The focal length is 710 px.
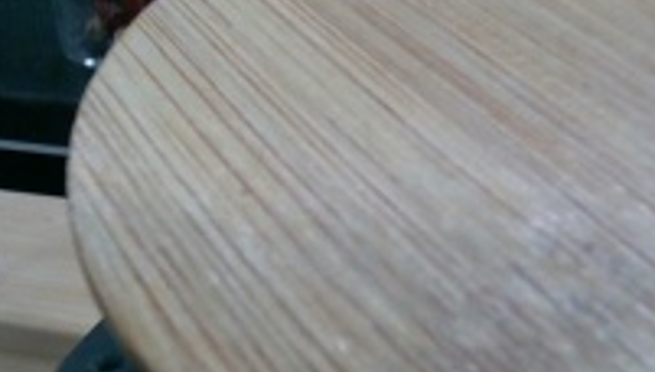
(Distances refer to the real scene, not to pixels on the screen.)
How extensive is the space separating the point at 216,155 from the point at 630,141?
3.8 cm

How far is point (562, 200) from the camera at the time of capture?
0.196ft

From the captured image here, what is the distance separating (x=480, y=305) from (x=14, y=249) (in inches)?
22.60

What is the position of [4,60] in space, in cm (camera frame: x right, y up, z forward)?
(-9.5, 3.7, 22.8)

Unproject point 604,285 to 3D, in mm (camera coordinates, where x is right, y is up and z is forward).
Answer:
(22, -8, 53)

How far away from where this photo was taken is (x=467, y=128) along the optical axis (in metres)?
0.067

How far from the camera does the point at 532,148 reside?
0.211 ft

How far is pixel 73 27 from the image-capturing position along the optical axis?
0.715 feet

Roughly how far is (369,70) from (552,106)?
19 mm

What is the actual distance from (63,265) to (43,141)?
0.376 m

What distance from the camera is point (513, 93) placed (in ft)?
0.229

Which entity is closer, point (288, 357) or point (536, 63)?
point (288, 357)

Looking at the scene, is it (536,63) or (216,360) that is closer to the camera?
(216,360)

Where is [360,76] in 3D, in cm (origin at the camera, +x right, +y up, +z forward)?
(0.3, 1.1, 7.3)

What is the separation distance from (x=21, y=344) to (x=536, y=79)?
451 mm

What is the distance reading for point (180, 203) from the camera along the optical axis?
0.207 ft

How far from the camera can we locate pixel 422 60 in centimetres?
7.4

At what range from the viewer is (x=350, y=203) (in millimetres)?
62

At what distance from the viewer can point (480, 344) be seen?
51mm
